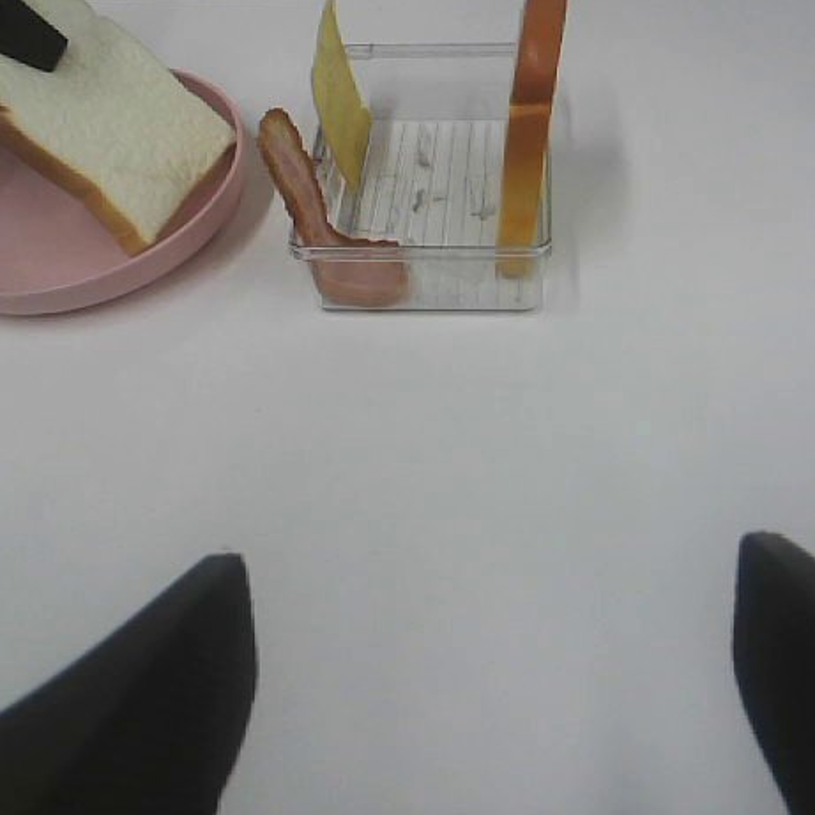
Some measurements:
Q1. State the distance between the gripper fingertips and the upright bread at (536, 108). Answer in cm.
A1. around 32.5cm

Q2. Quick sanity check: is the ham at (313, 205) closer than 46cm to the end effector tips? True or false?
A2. true

